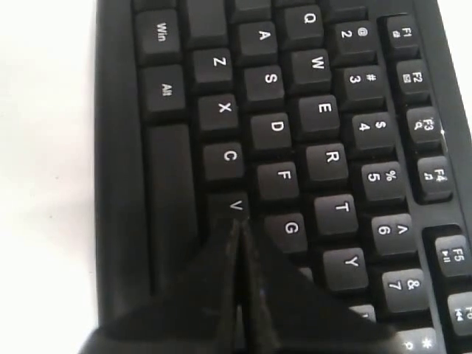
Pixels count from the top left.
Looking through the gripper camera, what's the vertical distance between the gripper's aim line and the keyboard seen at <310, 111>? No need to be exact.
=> To line the gripper up with the keyboard seen at <310, 111> in its own frame, it must move 4 cm up.
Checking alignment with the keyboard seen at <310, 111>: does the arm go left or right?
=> Relative to the gripper, the keyboard seen at <310, 111> is on the right.
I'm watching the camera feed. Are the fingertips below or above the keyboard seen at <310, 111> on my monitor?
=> The fingertips appear below the keyboard seen at <310, 111> in the image.
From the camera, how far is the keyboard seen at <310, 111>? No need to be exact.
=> In camera coordinates, the keyboard seen at <310, 111> has a depth of 14 cm.
